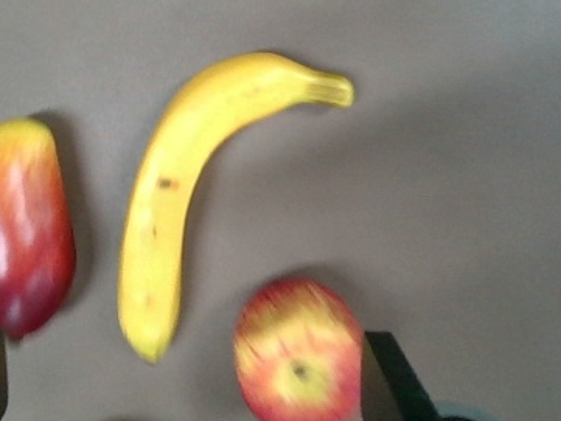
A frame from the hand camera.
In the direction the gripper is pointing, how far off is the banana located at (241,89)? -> 15.5 cm
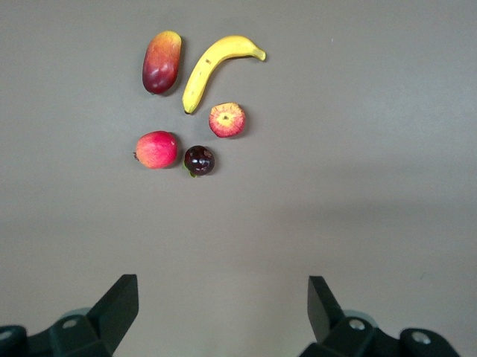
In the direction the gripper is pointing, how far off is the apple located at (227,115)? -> 38.2 cm
